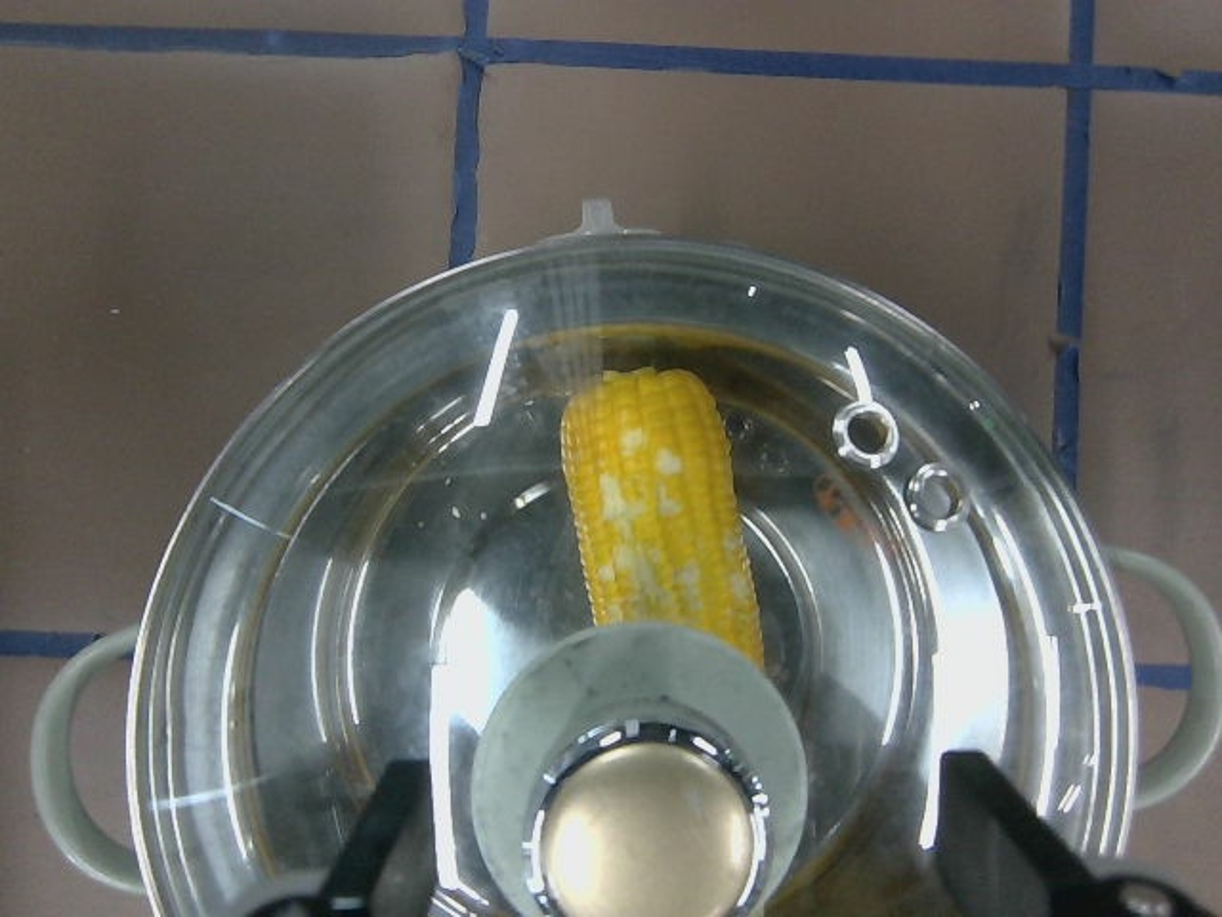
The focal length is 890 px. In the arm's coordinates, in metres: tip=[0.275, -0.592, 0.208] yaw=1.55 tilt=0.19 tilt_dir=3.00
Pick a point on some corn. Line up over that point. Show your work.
Corn: at (642, 434)
Spot straight below the gripper: (677, 769)
Gap right in the picture ≈ -0.001 m
Gap up in the picture ≈ 0.072 m
Picture right, in the arm's axes = (cos(yaw), sin(yaw)) = (cos(1.55), sin(1.55)) = (0.021, 1.000)
Picture up, in the arm's axes = (-sin(yaw), cos(yaw)) = (-1.000, 0.021)
Move = gap right * picture right + gap up * picture up = -0.001 * (0.021, 1.000) + 0.072 * (-1.000, 0.021) = (-0.072, 0.001) m
New position = tip + move = (0.275, -0.592) + (-0.072, 0.001) = (0.203, -0.591) m
Distance to move = sqrt((-0.072)^2 + 0.001^2) = 0.072 m
Lined up before moving (within 0.02 m)? 0.072 >= 0.02, so no
